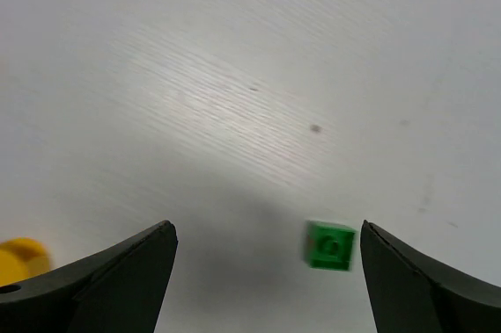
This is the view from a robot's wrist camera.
Query: After mirroring the image left-to-right, would the oval orange-yellow brick at pixel column 24, row 256 sit to the left or right of the green brick at pixel column 329, row 242?
Result: right
Query: If crop_x is updated from the green brick at pixel column 329, row 242's center x to the oval orange-yellow brick at pixel column 24, row 256's center x, does the crop move toward the left or right?
Result: left
